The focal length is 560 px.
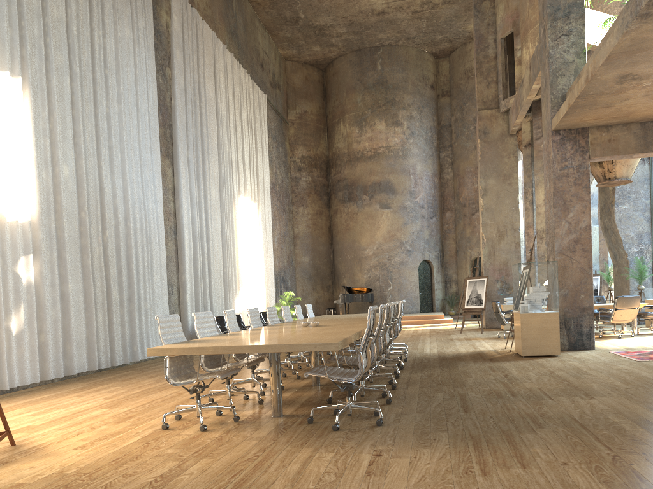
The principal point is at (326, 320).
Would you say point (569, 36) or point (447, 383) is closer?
point (447, 383)

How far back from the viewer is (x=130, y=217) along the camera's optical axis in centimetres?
1067

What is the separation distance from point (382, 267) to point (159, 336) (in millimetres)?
19267

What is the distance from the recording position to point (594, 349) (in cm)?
977

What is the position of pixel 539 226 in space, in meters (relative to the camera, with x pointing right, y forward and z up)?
(5.95, 15.69, 2.61)

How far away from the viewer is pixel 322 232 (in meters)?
25.3

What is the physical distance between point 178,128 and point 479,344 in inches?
333

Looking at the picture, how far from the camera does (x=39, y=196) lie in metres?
8.25

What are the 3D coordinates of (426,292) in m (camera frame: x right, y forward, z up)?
(4.36, 24.35, 1.20)

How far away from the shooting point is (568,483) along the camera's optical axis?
3.14 m

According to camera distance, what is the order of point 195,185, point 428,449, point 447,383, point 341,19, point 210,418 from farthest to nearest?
point 341,19 → point 195,185 → point 447,383 → point 210,418 → point 428,449

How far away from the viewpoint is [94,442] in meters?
4.65

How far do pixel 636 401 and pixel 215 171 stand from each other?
12.6 meters

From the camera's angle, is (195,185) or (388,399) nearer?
(388,399)

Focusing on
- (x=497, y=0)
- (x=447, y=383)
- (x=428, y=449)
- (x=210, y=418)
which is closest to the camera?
(x=428, y=449)

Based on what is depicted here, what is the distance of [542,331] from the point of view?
29.7 feet

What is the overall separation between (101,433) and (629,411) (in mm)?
4632

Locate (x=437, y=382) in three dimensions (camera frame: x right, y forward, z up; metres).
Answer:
(1.37, 6.94, -0.78)

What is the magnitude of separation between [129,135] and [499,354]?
8122 mm

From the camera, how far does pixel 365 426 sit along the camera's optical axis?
4.75 metres

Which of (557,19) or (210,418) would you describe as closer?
(210,418)

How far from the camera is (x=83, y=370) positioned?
30.1 feet

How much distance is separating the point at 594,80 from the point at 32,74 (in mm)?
7928
